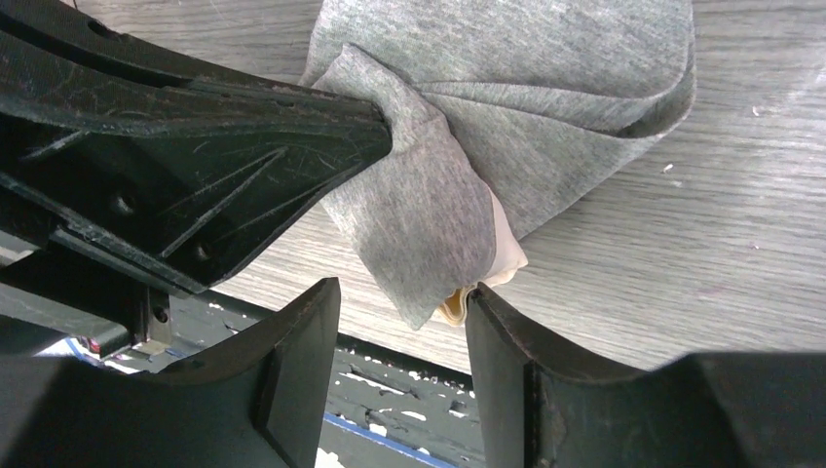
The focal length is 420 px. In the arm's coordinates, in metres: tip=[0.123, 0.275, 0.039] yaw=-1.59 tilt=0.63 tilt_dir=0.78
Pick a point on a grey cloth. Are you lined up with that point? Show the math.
Grey cloth: at (554, 78)
Going straight down, the gripper lands at: (399, 290)
Gap right in the image ~ 0.039 m
Gap up in the image ~ 0.070 m
Image right, in the arm's axes = (cos(yaw), sin(yaw)) = (cos(-1.59), sin(-1.59)) = (-0.019, -1.000)
Image up, in the arm's axes = (-sin(yaw), cos(yaw)) = (1.000, -0.019)
Move = gap right * image right + gap up * image up = 0.039 * (-0.019, -1.000) + 0.070 * (1.000, -0.019) = (0.069, -0.040) m
New position = tip + move = (0.123, 0.275) + (0.069, -0.040) = (0.192, 0.235) m
Length of the move = sqrt(0.069**2 + (-0.040)**2) = 0.080 m
Lined up (within 0.02 m)? 0.080 >= 0.02, so no
